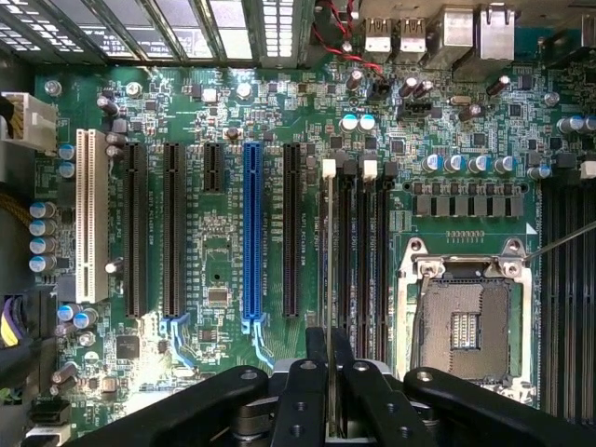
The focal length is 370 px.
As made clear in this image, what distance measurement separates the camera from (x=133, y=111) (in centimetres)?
19.3

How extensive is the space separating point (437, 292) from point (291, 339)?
3.27 inches

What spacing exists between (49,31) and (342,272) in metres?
0.18

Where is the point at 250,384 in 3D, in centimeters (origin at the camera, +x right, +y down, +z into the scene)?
(-1.2, 4.1, 9.6)

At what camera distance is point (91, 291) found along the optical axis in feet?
0.58

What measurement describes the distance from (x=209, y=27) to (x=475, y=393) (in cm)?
16.7

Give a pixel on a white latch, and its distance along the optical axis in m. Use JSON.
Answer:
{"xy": [329, 169], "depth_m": 0.179}

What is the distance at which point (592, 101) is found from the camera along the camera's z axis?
20.4 centimetres

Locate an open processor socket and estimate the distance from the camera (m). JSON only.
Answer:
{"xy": [465, 318], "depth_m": 0.199}

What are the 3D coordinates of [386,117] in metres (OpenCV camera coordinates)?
(0.048, -0.060, 0.198)

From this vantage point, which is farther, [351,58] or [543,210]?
[543,210]

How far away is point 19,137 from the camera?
0.548 ft

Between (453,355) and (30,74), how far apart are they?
0.886 ft

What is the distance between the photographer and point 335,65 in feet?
0.65

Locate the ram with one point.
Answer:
[329, 279]

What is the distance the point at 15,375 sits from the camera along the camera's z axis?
0.13 meters

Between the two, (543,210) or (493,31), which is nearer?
(493,31)

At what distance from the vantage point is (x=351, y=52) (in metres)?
0.19

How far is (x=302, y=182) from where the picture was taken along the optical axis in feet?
0.64

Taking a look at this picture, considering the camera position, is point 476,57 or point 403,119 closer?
point 476,57
